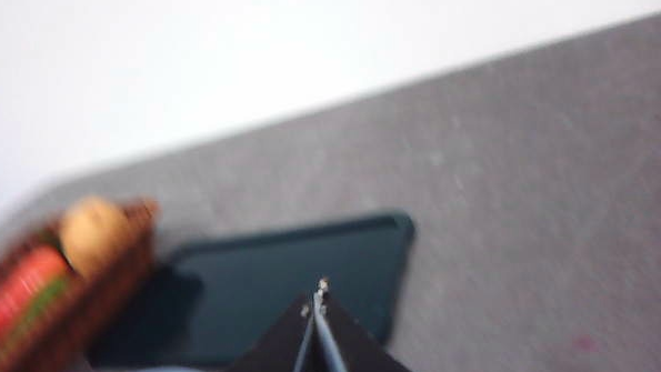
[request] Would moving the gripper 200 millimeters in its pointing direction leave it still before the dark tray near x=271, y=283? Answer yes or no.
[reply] Yes.
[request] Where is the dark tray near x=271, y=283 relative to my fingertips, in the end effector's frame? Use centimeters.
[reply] Left by 3.5 centimeters / down by 14.0 centimeters / forward by 25.5 centimeters.
